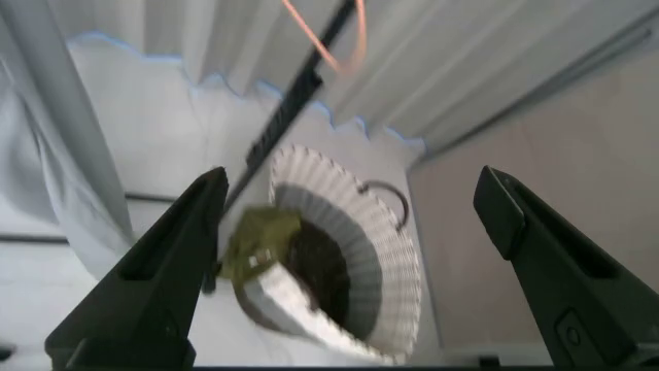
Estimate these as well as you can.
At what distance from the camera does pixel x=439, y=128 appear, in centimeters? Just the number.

156.8

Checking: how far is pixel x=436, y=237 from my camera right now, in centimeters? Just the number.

138.9

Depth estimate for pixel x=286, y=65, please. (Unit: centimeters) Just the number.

123.9

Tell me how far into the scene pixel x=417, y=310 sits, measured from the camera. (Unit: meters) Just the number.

0.770

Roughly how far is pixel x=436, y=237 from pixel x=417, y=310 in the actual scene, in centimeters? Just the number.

67.0

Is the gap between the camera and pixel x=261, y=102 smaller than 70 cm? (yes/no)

No.

